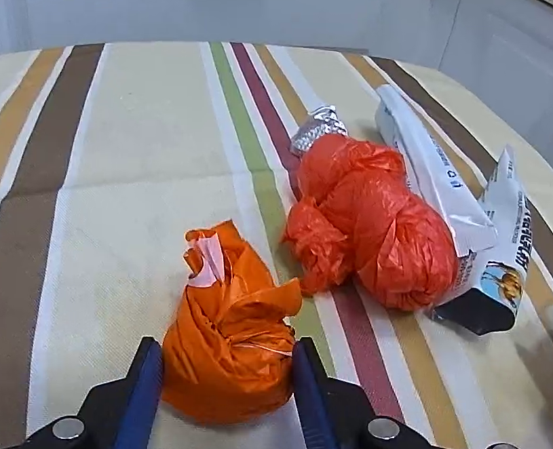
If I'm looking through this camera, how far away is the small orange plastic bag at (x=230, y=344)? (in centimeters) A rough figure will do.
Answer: Its depth is about 11 centimetres.
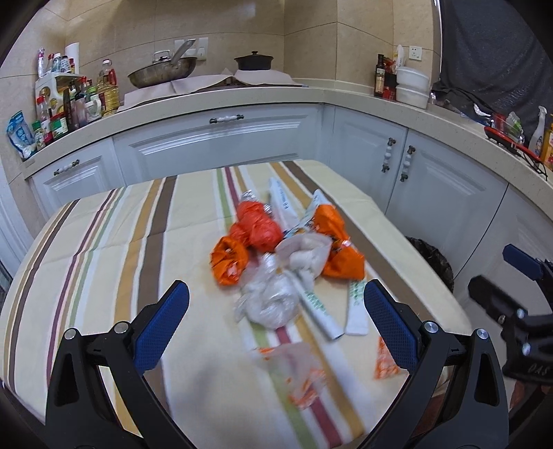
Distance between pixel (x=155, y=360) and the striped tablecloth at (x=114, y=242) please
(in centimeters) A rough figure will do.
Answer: It comes to 30 centimetres.
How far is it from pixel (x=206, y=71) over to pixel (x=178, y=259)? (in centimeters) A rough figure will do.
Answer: Roughly 114 centimetres.
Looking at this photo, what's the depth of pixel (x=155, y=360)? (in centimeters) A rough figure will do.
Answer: Depth: 7 centimetres.
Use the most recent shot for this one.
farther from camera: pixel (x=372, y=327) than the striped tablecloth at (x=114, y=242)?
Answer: no
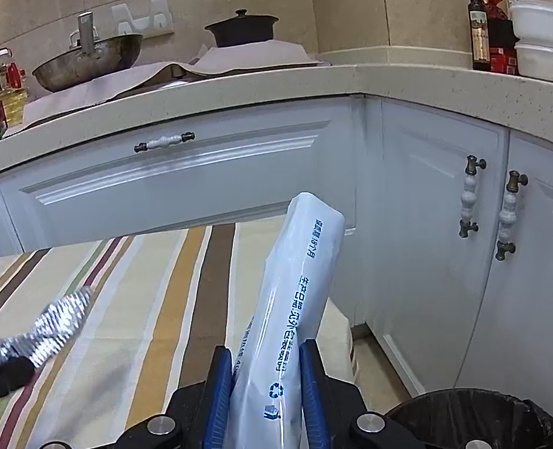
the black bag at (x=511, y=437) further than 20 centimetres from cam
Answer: yes
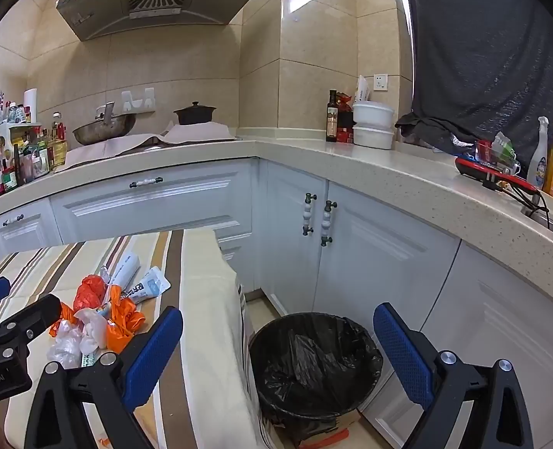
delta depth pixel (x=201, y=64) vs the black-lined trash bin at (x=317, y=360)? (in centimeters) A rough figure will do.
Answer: About 60 centimetres.
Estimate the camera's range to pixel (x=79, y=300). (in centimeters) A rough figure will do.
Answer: Its depth is about 23 centimetres.
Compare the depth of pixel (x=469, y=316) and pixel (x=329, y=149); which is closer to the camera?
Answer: Pixel (x=469, y=316), I think.
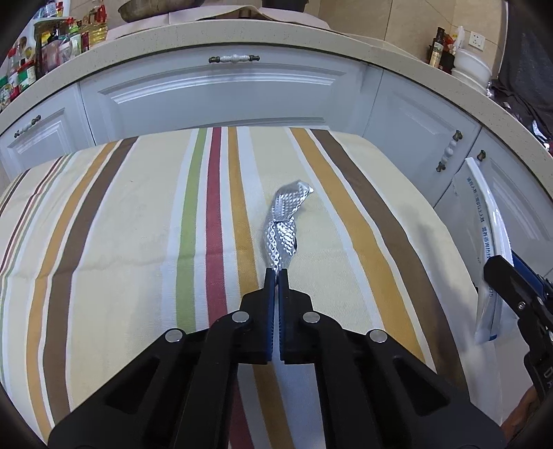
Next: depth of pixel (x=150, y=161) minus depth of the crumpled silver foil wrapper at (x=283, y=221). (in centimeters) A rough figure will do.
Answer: The gap is 6 centimetres.
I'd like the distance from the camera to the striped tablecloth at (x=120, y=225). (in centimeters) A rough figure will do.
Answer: I'd estimate 15 centimetres.
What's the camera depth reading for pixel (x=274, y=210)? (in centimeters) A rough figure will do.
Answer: 16 centimetres or so.
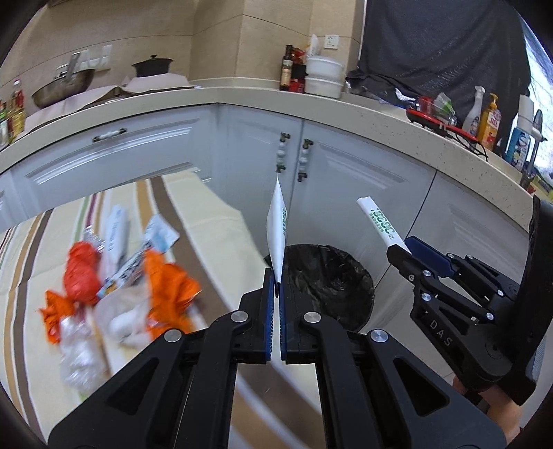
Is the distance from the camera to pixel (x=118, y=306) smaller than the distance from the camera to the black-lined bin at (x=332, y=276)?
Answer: yes
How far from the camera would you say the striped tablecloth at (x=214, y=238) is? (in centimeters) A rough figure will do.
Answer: It's roughly 27 centimetres from the lens.
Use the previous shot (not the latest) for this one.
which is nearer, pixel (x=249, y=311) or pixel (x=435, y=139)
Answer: Pixel (x=249, y=311) is nearer.
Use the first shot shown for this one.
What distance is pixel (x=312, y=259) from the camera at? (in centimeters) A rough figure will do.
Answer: About 16 centimetres.
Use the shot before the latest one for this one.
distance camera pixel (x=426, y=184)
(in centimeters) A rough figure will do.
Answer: About 45 centimetres from the camera.
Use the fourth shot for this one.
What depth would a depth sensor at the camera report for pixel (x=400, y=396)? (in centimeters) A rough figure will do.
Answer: Somewhere near 40 centimetres.
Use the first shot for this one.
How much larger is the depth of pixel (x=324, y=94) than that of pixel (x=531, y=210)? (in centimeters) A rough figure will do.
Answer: The gap is 6 centimetres.
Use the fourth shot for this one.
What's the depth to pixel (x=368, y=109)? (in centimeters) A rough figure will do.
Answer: Maybe 81 centimetres.
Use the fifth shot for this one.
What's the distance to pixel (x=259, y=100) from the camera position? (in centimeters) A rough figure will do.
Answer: The camera is 49 centimetres from pixel (x=259, y=100).
